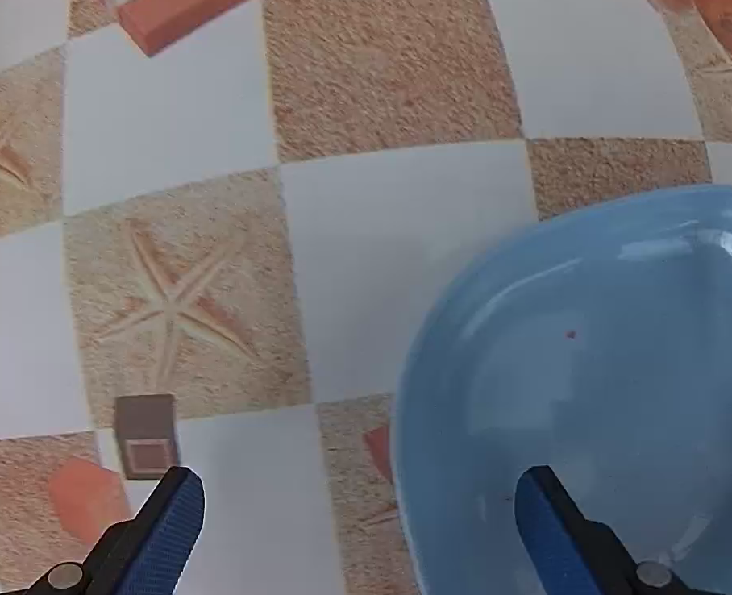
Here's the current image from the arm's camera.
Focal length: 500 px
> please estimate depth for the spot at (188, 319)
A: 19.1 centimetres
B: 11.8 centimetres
B
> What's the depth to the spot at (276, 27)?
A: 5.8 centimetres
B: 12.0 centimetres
B
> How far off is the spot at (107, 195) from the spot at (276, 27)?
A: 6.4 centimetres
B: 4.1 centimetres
A
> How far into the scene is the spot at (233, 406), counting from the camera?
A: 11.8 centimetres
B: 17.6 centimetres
A
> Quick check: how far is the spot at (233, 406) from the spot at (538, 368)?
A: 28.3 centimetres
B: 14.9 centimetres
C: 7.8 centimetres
C
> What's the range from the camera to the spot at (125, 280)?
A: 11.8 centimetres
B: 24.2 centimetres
A
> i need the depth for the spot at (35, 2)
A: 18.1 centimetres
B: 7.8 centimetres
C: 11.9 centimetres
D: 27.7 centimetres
C
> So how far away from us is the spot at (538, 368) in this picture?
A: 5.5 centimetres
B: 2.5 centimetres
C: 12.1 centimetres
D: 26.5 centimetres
C
